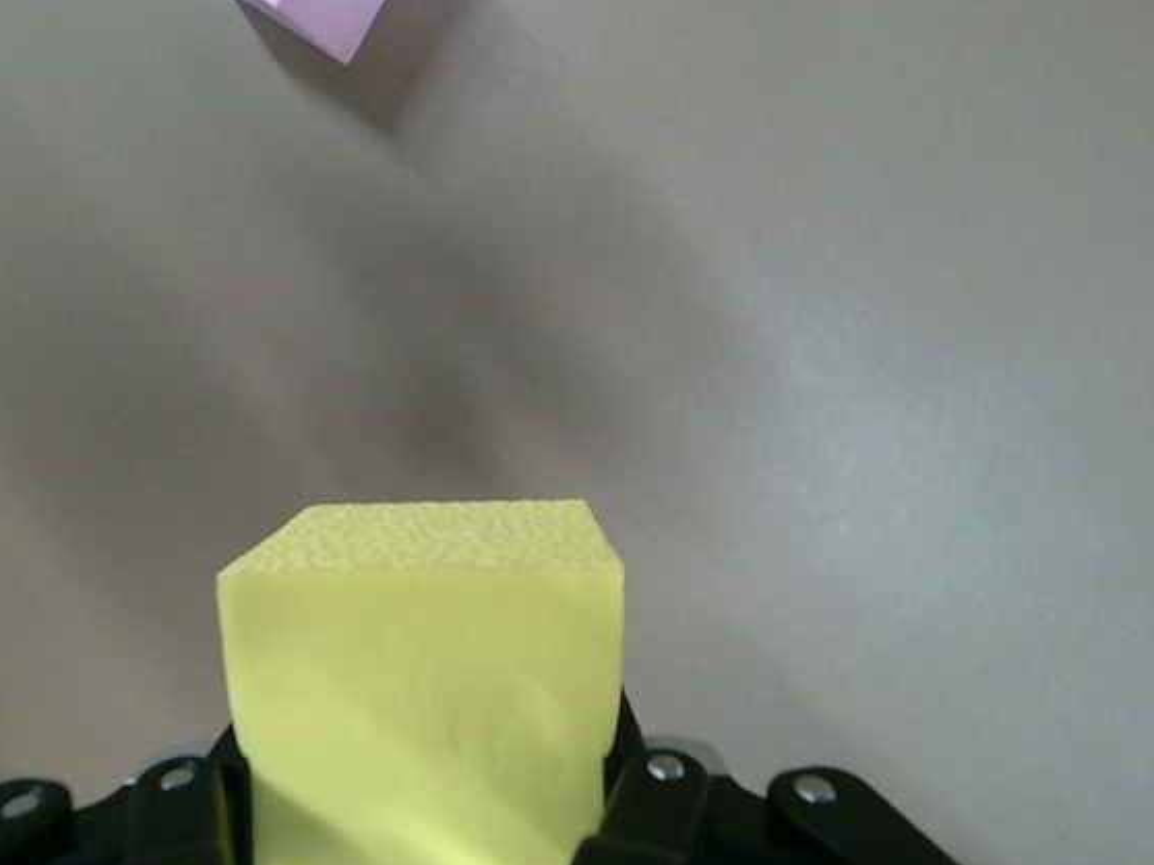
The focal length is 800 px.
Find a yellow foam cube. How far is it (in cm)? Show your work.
Location: (424, 650)
Edge pixels: (230, 695), (619, 695)
Apparent size = 619 − 230 = 389 px
Actual size ≈ 5.6 cm
Depth = focal length × actual size / apparent size = 800 × 5.6 / 389 = 11.5 cm
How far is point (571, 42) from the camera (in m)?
0.28
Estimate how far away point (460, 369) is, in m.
0.30
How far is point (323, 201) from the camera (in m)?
0.31
